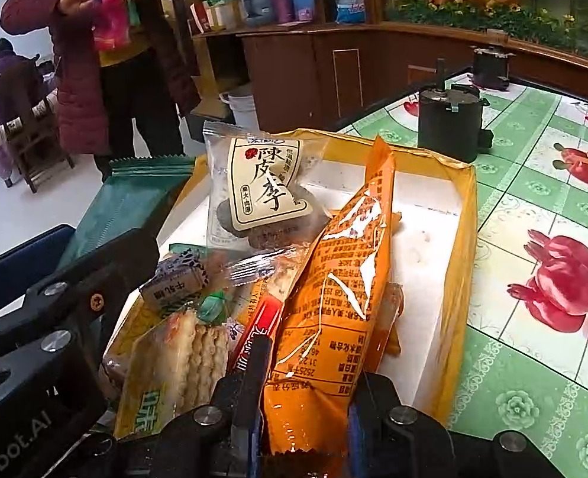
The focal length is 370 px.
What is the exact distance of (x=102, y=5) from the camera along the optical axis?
81.6 cm

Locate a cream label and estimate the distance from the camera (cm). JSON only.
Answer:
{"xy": [265, 191], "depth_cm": 18.1}

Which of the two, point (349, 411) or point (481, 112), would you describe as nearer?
point (349, 411)

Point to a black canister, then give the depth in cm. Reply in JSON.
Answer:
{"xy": [449, 126], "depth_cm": 27.5}

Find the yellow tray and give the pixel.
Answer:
(464, 209)

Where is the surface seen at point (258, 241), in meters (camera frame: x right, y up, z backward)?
(-0.018, -0.001, -0.186)

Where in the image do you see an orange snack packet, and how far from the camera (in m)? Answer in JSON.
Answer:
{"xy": [339, 280], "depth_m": 0.099}

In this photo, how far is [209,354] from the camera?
0.124 metres

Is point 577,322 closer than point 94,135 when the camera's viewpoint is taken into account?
Yes

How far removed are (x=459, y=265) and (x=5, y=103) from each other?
9.912ft

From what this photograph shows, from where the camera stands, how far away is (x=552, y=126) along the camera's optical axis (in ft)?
1.131

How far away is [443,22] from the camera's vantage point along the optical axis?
105.1 cm

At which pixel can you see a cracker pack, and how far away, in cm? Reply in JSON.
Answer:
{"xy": [185, 363], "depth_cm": 11.9}

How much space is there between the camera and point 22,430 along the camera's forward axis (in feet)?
0.140

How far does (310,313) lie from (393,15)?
1445 mm

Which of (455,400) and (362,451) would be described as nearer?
(362,451)

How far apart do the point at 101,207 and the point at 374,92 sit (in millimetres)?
1437

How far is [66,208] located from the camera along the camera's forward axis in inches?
77.81

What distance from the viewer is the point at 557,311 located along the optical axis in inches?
6.46

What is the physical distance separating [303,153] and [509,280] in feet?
0.474

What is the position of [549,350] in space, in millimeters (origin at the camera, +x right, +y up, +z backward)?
(133, -57, -148)

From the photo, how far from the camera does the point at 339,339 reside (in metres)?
0.091
